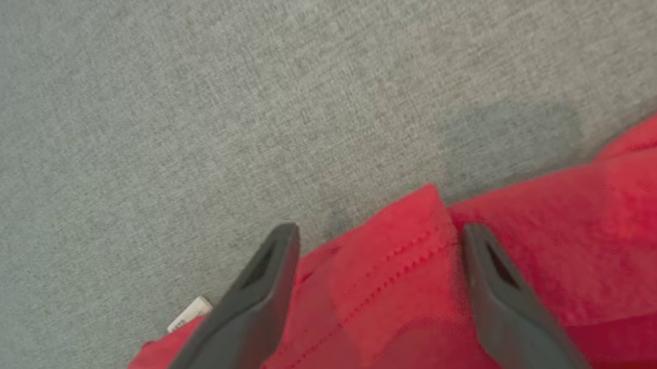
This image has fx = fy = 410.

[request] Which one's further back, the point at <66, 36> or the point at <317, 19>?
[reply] the point at <66, 36>
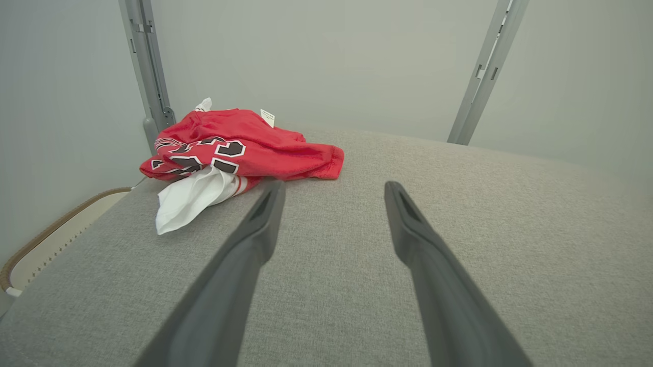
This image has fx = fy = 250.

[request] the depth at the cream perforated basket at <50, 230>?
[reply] 468 mm
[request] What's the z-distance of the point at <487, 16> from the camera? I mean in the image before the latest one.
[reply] 115 mm
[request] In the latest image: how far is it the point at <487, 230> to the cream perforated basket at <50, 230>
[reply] 760 mm
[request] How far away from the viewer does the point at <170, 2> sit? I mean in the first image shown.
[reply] 159 mm
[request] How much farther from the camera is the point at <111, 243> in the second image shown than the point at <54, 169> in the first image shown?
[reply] 51 mm
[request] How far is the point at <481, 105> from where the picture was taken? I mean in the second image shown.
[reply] 763 mm
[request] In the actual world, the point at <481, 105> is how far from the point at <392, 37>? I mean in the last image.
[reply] 352 mm
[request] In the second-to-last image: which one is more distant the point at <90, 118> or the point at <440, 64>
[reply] the point at <90, 118>
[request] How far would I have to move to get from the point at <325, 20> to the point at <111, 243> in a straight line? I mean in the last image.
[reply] 703 mm
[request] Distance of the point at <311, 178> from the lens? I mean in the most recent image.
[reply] 338 mm
